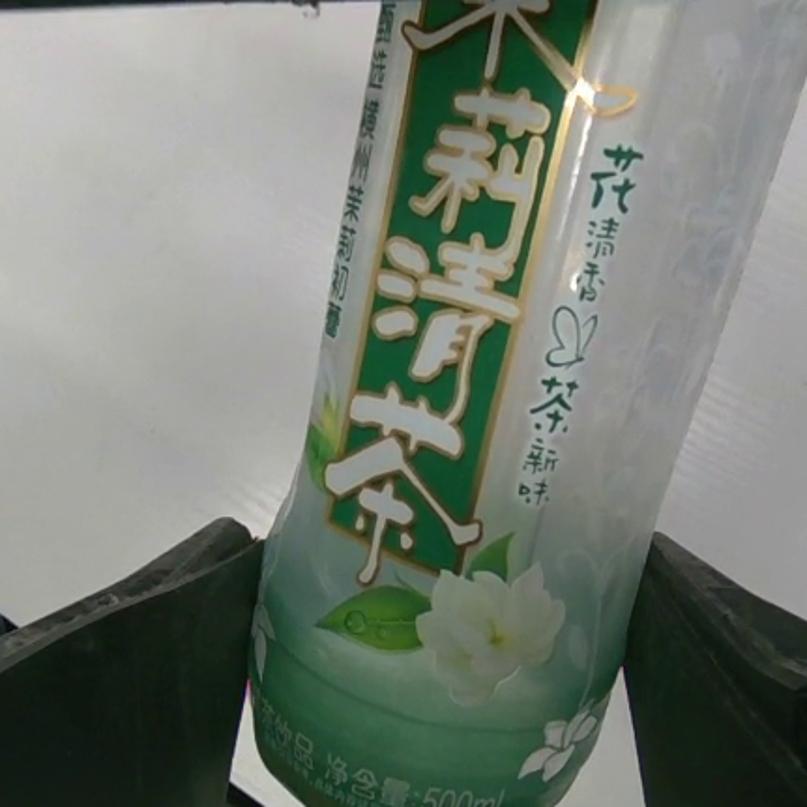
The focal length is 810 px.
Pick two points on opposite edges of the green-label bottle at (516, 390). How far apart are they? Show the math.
True size ≈ 5.1 cm
Opposite edges: (322, 329), (681, 443)
Apparent size = √((681 - 322)² + (443 - 329)²) = 377 px
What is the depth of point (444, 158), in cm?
9.3
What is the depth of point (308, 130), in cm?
35.1
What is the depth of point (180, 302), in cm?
35.6
